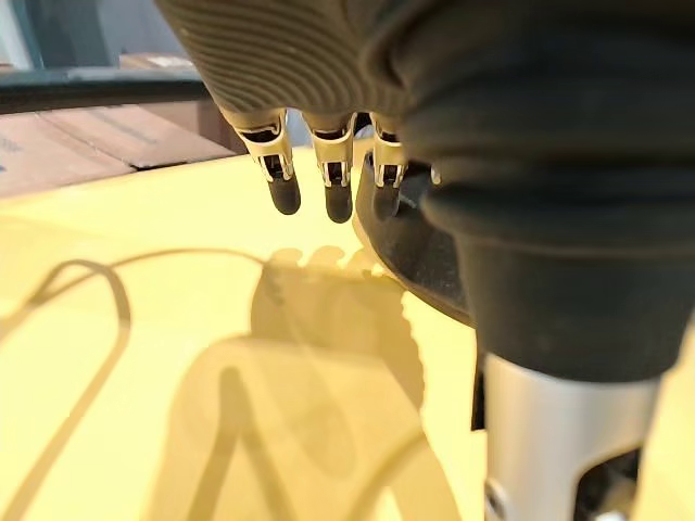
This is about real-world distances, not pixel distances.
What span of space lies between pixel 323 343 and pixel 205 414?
0.164 feet

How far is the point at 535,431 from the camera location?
0.222 feet

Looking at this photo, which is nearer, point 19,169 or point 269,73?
point 269,73

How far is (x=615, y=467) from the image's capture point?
0.213ft

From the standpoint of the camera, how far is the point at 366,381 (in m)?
0.128

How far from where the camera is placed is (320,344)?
0.138 metres

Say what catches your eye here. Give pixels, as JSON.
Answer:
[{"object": "black housing", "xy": [422, 255]}]

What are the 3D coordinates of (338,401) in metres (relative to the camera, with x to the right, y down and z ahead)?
(-0.007, 0.049, 0.119)

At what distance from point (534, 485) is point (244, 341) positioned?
10.5cm

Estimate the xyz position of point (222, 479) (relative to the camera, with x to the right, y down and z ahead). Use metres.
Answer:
(-0.039, 0.060, 0.093)

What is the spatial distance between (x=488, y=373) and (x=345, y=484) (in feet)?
0.201

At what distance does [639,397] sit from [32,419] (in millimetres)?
153

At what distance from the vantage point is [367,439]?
0.110 meters

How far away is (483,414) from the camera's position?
0.083m

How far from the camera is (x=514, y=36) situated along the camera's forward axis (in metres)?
0.045

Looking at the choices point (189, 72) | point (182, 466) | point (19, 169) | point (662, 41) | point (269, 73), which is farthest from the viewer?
point (19, 169)

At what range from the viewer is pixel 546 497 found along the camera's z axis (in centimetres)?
6.8

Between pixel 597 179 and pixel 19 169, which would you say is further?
pixel 19 169
